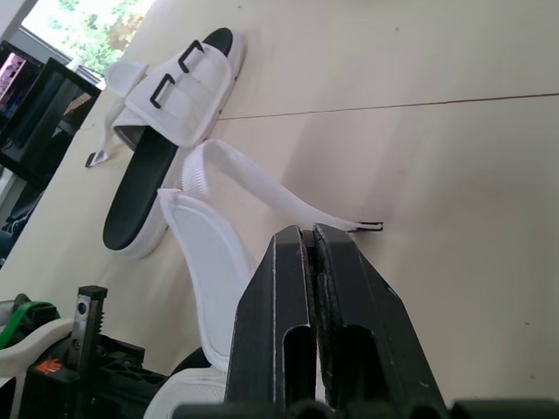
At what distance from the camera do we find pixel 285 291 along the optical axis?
66mm

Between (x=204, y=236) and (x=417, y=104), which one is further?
(x=417, y=104)

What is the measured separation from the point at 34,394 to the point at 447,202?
0.232 meters

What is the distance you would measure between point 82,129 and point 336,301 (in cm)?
69.5

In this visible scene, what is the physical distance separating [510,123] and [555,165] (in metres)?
0.029

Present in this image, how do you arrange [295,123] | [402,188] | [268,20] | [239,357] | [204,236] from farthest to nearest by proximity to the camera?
[268,20] → [295,123] → [402,188] → [204,236] → [239,357]

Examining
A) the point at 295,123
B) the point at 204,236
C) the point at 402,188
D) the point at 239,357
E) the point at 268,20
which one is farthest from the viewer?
the point at 268,20

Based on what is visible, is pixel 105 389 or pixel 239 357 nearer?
pixel 239 357

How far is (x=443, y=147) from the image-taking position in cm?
17.2

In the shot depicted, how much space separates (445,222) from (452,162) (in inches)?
1.25

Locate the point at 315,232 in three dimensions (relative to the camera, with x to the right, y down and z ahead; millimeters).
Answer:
(10, 5, 92)

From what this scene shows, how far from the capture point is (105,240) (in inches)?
12.94

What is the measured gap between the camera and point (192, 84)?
12.60 inches

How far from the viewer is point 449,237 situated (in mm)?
151

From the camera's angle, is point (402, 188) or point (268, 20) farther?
point (268, 20)

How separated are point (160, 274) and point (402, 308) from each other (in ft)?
0.830

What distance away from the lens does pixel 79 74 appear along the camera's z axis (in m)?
1.103

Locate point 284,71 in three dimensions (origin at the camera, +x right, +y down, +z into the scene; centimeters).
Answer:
(0.4, -12.2, 29.1)

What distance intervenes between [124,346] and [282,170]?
6.17 inches

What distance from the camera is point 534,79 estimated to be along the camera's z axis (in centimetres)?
15.7

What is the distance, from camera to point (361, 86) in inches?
8.90

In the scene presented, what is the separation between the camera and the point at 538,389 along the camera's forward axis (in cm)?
11.3

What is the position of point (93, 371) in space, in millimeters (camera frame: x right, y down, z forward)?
(-101, 86, 183)
